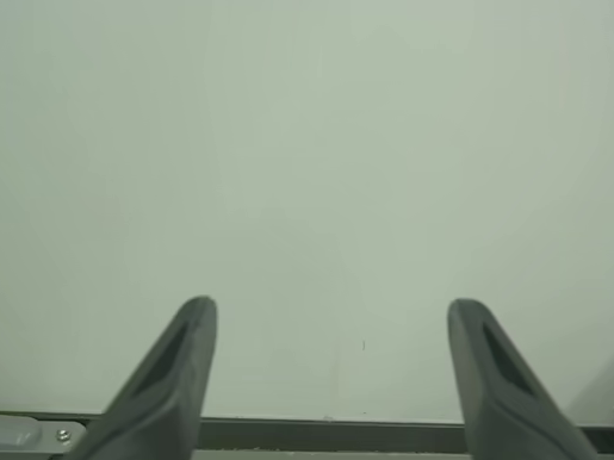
Could you figure out which of pixel (578,44) and pixel (401,243) is farther away?
1. pixel (401,243)
2. pixel (578,44)
1
distance from pixel (513,144) to pixel (481,145)?
1. 0.7 cm
2. 1.5 cm
3. 0.3 cm
4. 3.2 cm
4
Judge whether pixel (122,362) lies more than 40 cm away from the camera.
1. Yes
2. No
1
Pixel (51,431) — depth?
1. 34.8 cm
2. 64.6 cm
3. 120.0 cm
2
